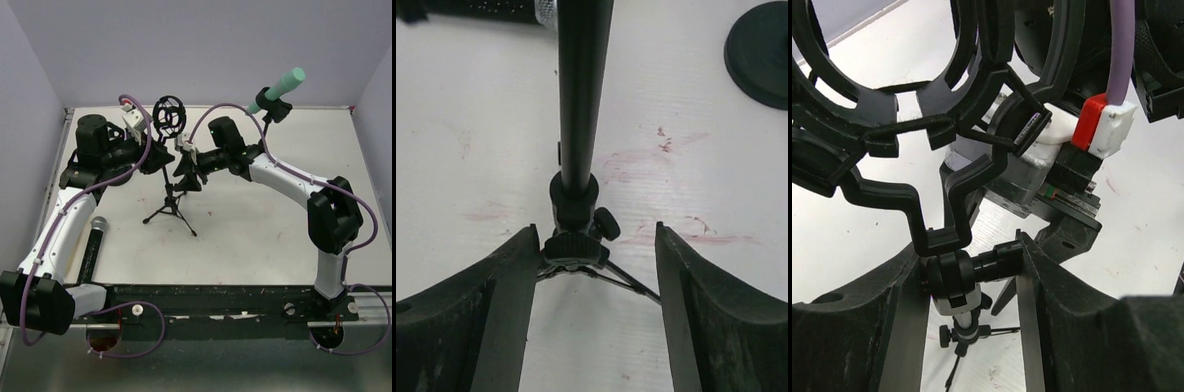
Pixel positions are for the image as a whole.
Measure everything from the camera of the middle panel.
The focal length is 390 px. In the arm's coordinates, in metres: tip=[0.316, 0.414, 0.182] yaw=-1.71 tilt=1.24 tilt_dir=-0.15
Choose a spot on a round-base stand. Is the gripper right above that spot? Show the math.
Round-base stand: at (787, 61)
Spot straight below the gripper: (597, 238)
Gap right in the picture ≈ 0.168 m
Gap up in the picture ≈ 0.191 m
Picture right, in the arm's axes = (cos(yaw), sin(yaw)) = (cos(-1.71), sin(-1.71)) = (-0.139, -0.990)
Picture up, in the arm's axes = (-sin(yaw), cos(yaw)) = (0.990, -0.139)
Move = gap right · picture right + gap up · picture up = 0.168 · (-0.139, -0.990) + 0.191 · (0.990, -0.139) = (0.166, -0.193) m
New position = tip + move = (0.316, 0.414) + (0.166, -0.193) = (0.482, 0.221) m
Length of the move = √(0.166² + (-0.193)²) = 0.255 m
Lined up (within 0.02 m)? 0.255 ≥ 0.02, so no
